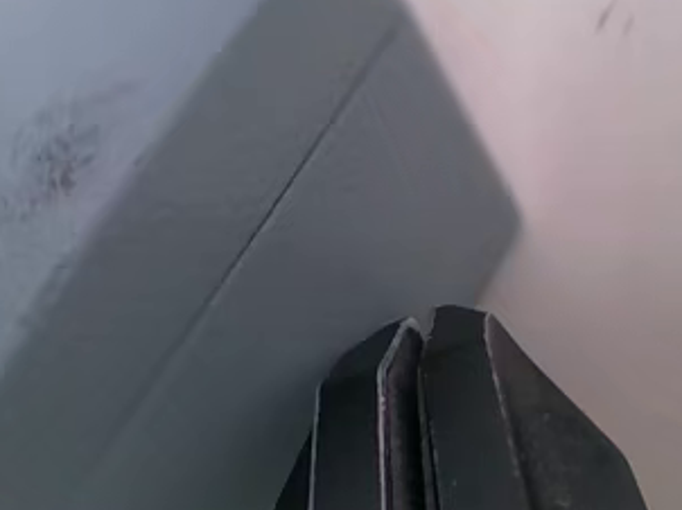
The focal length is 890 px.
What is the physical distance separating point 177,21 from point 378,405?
0.04 m

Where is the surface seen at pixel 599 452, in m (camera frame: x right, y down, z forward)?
(0.021, 0.016, 0.071)

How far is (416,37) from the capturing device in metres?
0.09

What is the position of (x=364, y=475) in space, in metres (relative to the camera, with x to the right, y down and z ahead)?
(0.002, 0.017, 0.069)

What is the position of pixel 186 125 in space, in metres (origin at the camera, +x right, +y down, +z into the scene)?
(-0.013, -0.011, 0.074)

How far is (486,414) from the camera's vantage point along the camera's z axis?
7.1cm

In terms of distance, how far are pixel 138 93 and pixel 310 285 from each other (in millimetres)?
25

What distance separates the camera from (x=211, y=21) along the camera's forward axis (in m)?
0.08

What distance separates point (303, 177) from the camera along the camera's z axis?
0.285 ft

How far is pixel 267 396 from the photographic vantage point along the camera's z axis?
3.41 inches

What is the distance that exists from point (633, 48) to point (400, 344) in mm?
73

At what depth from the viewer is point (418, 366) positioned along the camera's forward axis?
82 mm

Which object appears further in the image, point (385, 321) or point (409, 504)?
point (385, 321)

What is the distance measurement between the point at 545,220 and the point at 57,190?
0.237ft

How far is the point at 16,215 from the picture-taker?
0.08m

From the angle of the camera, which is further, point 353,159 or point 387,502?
point 353,159

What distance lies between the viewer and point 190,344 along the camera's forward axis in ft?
0.27

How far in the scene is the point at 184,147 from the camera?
0.244ft

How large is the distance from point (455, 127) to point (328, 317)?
29 millimetres
